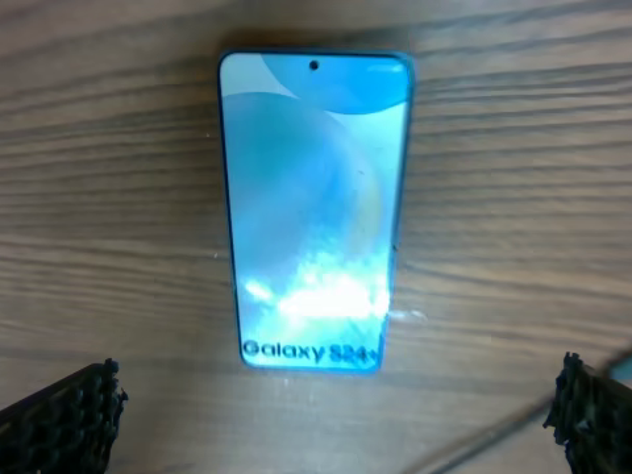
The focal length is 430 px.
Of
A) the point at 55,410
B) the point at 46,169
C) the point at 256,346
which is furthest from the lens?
the point at 256,346

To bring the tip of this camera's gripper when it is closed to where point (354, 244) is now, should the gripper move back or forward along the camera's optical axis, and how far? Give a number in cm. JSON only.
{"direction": "forward", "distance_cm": 9.7}

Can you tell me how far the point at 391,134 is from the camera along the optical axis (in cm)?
16.8

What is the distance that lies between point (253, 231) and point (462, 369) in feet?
0.46

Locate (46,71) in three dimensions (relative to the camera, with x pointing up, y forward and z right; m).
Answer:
(0.067, 0.174, -0.109)

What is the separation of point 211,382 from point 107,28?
0.18m

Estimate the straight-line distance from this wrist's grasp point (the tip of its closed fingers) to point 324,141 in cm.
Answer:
10.5

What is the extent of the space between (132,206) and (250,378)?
11.6cm

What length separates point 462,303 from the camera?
21.3 centimetres

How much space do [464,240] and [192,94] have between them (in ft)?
0.44

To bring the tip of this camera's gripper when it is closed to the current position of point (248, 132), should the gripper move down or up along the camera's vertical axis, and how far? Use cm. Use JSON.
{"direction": "up", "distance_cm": 7.6}

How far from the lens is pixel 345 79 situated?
160 mm

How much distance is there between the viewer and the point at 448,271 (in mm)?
206

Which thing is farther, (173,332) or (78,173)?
(173,332)

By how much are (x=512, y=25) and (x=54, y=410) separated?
181 mm

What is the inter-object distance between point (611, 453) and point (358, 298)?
5.49 inches

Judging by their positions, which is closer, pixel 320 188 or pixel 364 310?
pixel 320 188

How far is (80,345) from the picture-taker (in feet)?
0.79

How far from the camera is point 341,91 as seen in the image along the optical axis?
0.16 metres

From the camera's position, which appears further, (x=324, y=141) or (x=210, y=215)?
(x=210, y=215)

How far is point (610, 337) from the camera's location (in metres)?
0.22

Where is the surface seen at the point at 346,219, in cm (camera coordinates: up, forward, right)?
(0.8, 18.6, 1.4)

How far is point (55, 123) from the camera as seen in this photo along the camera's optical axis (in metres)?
0.18

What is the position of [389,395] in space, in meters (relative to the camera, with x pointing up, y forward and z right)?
(-0.092, 0.246, 0.042)

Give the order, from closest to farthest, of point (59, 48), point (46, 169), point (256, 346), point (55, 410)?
1. point (55, 410)
2. point (59, 48)
3. point (46, 169)
4. point (256, 346)

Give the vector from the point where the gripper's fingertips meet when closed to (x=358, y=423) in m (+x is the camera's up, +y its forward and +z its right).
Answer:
(-0.079, 0.162, 0.025)

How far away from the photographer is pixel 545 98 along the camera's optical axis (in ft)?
0.55
